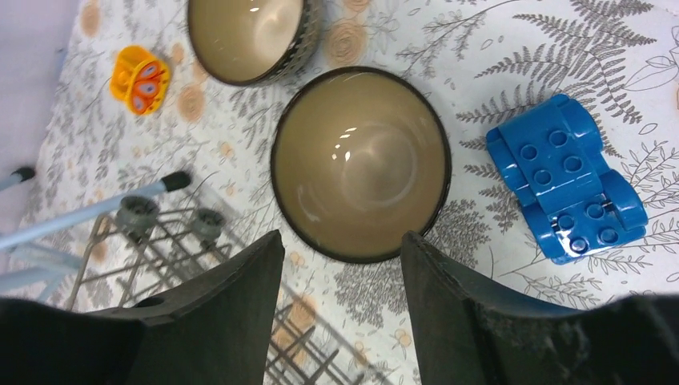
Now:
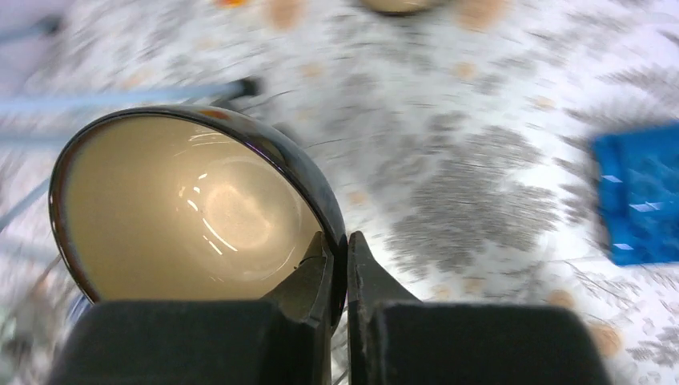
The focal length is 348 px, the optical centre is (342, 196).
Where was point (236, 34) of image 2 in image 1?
[162, 134]
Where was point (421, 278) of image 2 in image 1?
[377, 328]
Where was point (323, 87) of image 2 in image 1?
[239, 160]
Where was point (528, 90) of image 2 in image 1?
hidden
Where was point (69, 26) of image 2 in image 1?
[41, 167]
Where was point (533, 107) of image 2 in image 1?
hidden
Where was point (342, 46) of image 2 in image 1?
[245, 118]
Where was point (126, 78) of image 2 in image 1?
[90, 196]
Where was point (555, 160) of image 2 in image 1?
[463, 170]
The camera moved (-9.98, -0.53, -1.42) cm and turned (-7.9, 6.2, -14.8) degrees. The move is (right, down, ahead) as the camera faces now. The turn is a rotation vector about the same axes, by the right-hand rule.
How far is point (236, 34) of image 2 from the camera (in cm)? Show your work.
In image 1: (162, 134)
Lens distortion: small
Without the rotation = (162, 134) rotated by (7.9, -6.2, 14.8) degrees = (133, 23)
Disparity in x = 133 - 236 = -103 px
Pixels from centre = 133 - 342 = -209 px
Depth = (focal length * move right - pixels from centre * move ahead) / disparity = (348 * (-9.98) - (-209) * (-1.42)) / (-103) = (-3473.04 - 296.78) / (-103) = -3769.82 / (-103) = 36.6 cm
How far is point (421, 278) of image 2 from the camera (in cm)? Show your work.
In image 1: (377, 328)
Lens distortion: small
Without the rotation = (377, 328) rotated by (7.9, -6.2, 14.8) degrees = (312, 276)
Disparity in x = 312 - 421 = -109 px
Pixels from centre = 312 - 342 = -30 px
Depth = (focal length * move right - pixels from centre * move ahead) / disparity = (348 * (-9.98) - (-30) * (-1.42)) / (-109) = (-3473.04 - 42.6) / (-109) = -3515.64 / (-109) = 32.3 cm
